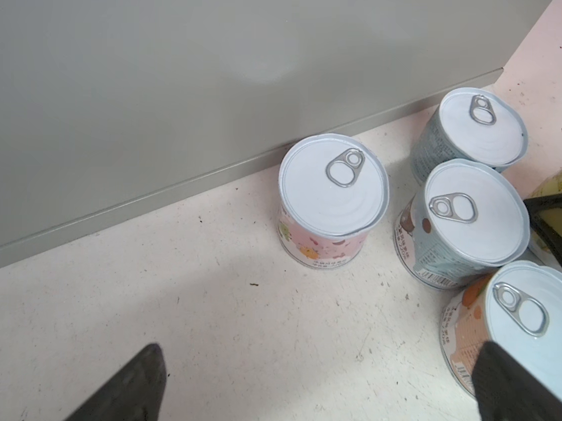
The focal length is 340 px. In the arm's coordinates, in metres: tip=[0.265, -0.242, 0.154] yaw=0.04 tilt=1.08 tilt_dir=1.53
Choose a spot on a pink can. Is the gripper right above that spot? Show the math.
Pink can: pixel (332, 190)
Where the gripper would land: (278, 399)
Gap right in the picture ≈ 0.024 m
Gap up in the picture ≈ 0.106 m
Picture right, in the arm's axes = (cos(yaw), sin(yaw)) = (cos(0.04), sin(0.04)) = (0.999, 0.040)
Picture up, in the arm's axes = (-sin(yaw), cos(yaw)) = (-0.040, 0.999)
Move = gap right × picture right + gap up × picture up = 0.024 × (0.999, 0.040) + 0.106 × (-0.040, 0.999) = (0.020, 0.107) m
Goal = tip + move = (0.265, -0.242) + (0.020, 0.107) = (0.285, -0.135) m
Length of the move = √(0.020² + 0.107²) = 0.109 m
Lined up (within 0.02 m)? 0.109 ≥ 0.02, so no
